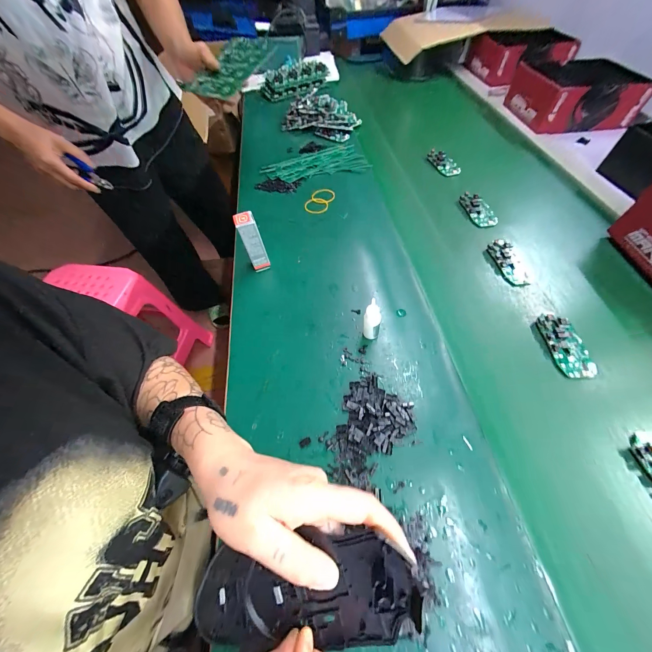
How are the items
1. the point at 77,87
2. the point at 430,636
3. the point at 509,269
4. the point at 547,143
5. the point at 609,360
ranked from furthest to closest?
the point at 547,143 → the point at 77,87 → the point at 509,269 → the point at 609,360 → the point at 430,636

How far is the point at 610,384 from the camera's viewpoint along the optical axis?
34.2 cm

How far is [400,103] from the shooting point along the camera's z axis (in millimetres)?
1054

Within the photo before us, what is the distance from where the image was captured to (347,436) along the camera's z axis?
32.0cm

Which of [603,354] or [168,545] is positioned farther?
[603,354]

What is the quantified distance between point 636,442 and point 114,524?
50.0cm

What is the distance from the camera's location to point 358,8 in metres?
1.07

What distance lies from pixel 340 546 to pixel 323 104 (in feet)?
3.00

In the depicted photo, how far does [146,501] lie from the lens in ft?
0.71

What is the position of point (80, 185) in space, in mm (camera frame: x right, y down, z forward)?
(-536, -306, 607)

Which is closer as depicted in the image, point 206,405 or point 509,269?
point 206,405

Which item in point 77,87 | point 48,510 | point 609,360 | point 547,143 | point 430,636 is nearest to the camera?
point 48,510

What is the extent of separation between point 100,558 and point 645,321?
66.6cm

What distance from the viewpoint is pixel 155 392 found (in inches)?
11.56

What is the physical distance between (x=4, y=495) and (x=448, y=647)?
33.2 centimetres

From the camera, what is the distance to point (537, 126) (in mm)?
696

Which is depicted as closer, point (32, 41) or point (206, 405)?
point (206, 405)

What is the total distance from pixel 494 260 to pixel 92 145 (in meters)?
0.90

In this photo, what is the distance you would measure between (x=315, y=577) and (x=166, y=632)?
24.9 cm

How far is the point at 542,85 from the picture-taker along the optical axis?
641 mm

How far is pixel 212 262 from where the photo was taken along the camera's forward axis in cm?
117.4

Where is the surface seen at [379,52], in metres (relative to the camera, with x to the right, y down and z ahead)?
(0.192, -0.975, 0.993)

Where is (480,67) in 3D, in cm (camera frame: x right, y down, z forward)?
(50.6, -84.6, 91.3)
